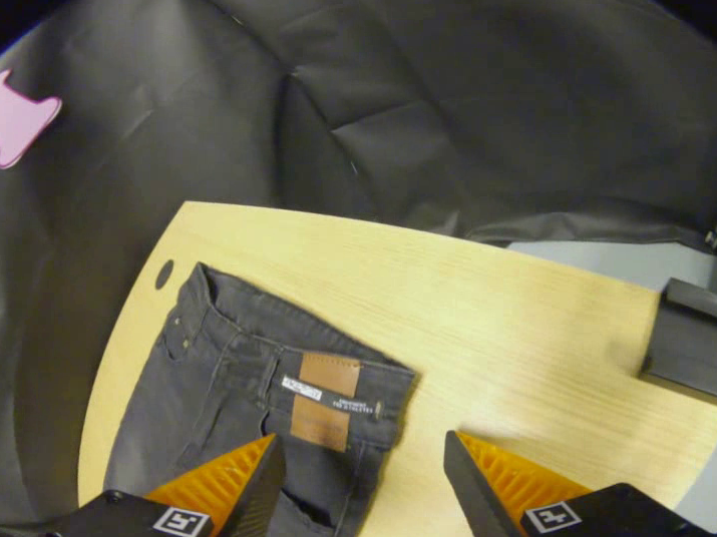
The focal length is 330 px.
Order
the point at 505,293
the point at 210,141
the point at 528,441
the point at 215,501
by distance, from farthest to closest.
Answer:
1. the point at 210,141
2. the point at 505,293
3. the point at 528,441
4. the point at 215,501

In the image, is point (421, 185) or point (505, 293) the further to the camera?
point (421, 185)

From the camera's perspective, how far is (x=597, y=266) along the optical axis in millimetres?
780

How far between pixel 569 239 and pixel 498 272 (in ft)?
2.997

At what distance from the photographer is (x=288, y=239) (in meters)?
0.272

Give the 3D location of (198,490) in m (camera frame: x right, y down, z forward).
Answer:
(-0.054, 0.080, 0.071)

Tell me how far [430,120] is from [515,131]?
0.206 meters

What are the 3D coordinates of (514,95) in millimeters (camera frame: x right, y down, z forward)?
(329, -439, 539)

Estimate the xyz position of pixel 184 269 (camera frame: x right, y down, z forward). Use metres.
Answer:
(-0.228, -0.006, 0.379)

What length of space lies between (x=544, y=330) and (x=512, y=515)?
0.332 ft

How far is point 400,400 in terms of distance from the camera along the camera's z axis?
14.3cm

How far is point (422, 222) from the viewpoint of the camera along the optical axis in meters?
0.993

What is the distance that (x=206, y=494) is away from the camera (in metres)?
0.070

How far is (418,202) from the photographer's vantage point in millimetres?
944

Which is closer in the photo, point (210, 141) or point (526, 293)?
point (526, 293)

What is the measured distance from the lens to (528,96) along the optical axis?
525 millimetres

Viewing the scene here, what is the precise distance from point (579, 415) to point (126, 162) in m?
0.718

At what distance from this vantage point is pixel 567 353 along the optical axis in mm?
123

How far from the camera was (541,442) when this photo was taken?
107 millimetres

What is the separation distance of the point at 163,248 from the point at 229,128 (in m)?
0.337

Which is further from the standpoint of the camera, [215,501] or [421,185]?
[421,185]

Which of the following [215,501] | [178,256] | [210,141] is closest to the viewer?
[215,501]

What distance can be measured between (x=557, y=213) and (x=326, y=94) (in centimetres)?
72.6
